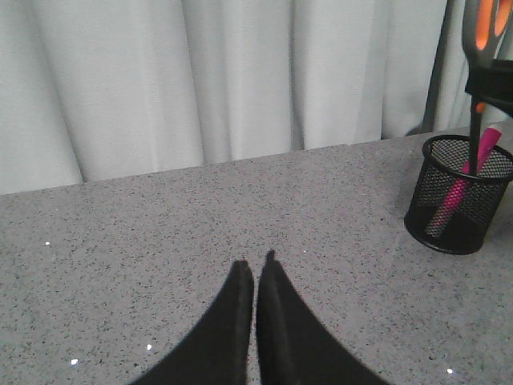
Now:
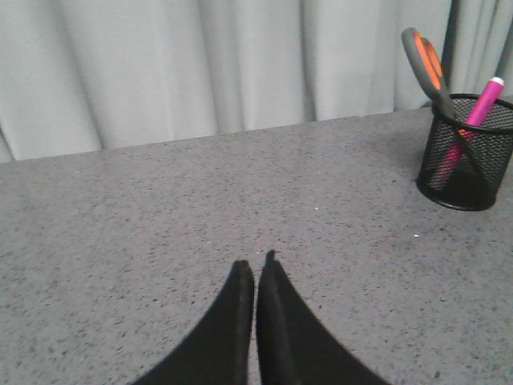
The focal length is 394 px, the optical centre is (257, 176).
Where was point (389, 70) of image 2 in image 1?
[377, 99]
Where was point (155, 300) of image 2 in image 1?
[136, 363]
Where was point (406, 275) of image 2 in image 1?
[395, 330]
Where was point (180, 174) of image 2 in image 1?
[164, 211]
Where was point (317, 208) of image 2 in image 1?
[305, 251]
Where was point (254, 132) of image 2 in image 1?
[241, 163]
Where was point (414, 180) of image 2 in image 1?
[402, 219]
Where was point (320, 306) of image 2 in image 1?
hidden
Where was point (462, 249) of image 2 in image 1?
[450, 298]
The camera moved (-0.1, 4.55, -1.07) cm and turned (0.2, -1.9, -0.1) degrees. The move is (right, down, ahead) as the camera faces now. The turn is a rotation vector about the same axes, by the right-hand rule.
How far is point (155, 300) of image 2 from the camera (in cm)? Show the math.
Match in image 1: (136, 363)
Lens distortion: small
Corrected for the turn = (136, 363) rotated by (-0.2, 1.9, 0.1) degrees = (150, 363)
Disparity in y = 363 - 300 = 63 px
Pixels from centre = 363 - 176 = 187 px
Depth = (focal length * move down - pixels from centre * move ahead) / disparity = (394 * 4.55 - 187 * (-1.07)) / 63 = (1792.7 - (-200.09)) / 63 = 1992.79 / 63 = 31.6 cm
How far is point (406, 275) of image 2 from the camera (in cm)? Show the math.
Match in image 1: (395, 330)
Lens distortion: small
Corrected for the turn = (395, 330) rotated by (-0.2, 1.9, 0.1) degrees = (410, 334)
Disparity in y = 334 - 275 = 59 px
Pixels from centre = 334 - 176 = 158 px
Depth = (focal length * move down - pixels from centre * move ahead) / disparity = (394 * 4.55 - 158 * (-1.07)) / 59 = (1792.7 - (-169.06)) / 59 = 1961.76 / 59 = 33.3 cm
